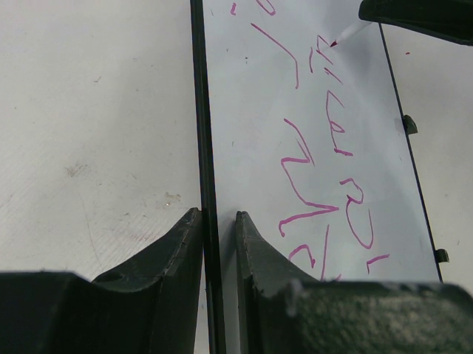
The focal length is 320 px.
Input: Gripper pointing at the whiteboard at (315, 167) with under 3 cm of offset from its axis?
Output: No.
Input: Does reaching the marker mean moving the hand left or right?
Output: The answer is right.
Input: How far away along the pointing direction is the marker from the gripper fingertips?
Output: I'd say 21.0 cm.
Input: The whiteboard at (315, 167) is how far from the camera?
Output: That's 20.5 cm.
